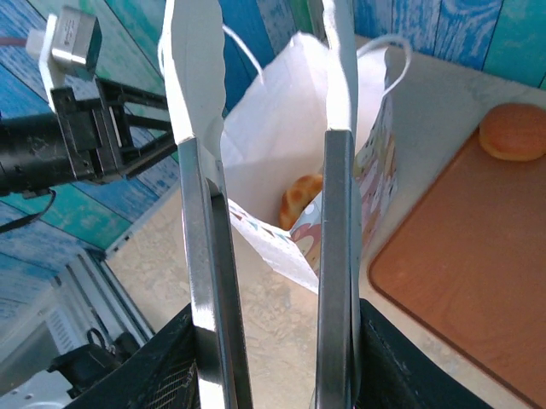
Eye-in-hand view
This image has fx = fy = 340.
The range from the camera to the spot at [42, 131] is 0.239 m.
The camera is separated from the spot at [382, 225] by 0.507 m.
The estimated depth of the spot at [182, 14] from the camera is 0.104 m.
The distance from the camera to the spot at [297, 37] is 0.357 m.
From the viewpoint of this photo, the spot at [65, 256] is 0.655 m away.
